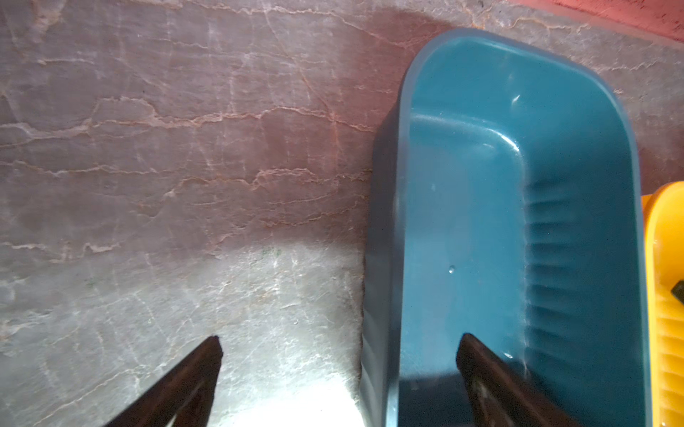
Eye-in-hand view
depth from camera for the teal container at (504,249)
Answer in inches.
7.6in

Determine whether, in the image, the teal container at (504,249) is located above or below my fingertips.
Above

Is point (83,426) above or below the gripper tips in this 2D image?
Below

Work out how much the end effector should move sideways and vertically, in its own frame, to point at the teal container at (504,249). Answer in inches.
Right 5.3in and down 1.0in

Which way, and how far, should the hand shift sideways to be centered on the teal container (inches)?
Right 5.3in

